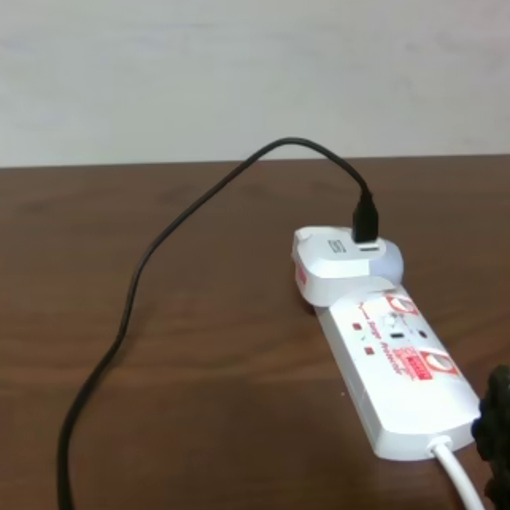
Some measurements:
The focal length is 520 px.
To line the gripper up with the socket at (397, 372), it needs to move 0.107 m right.
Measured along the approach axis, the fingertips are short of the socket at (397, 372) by 0.165 m.
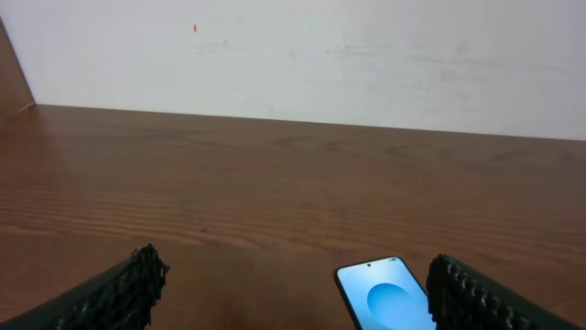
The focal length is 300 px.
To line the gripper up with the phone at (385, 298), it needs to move 0.082 m right.
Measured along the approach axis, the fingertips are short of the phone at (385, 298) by 0.117 m.
